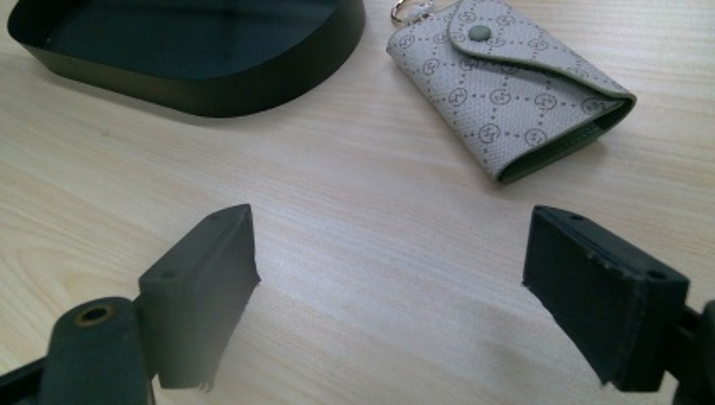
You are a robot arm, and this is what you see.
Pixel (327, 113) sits 20.1cm from the camera.
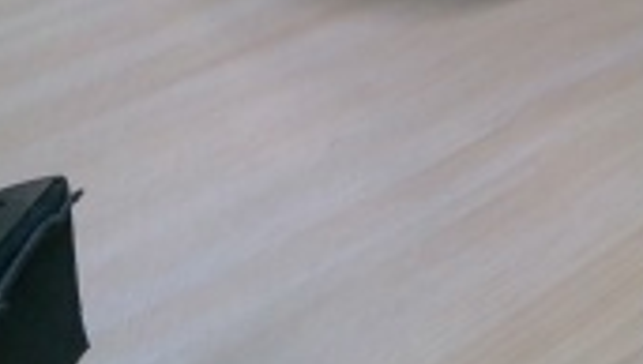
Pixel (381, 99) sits 19.5cm from the camera.
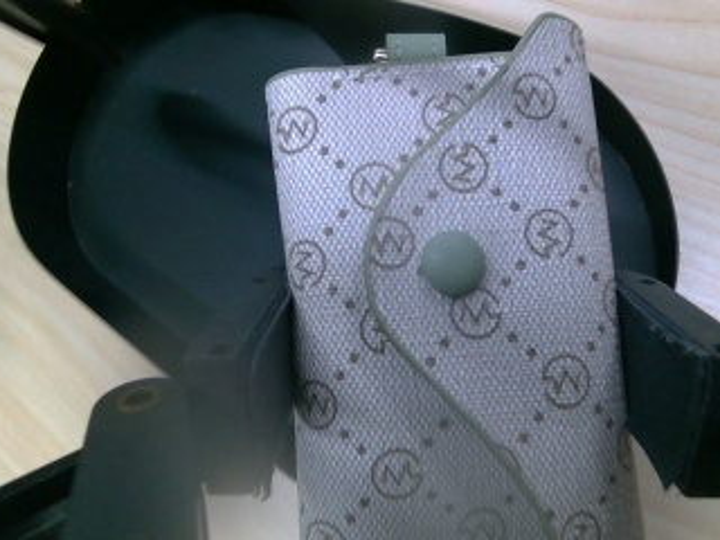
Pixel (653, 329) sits 7.1cm from the camera.
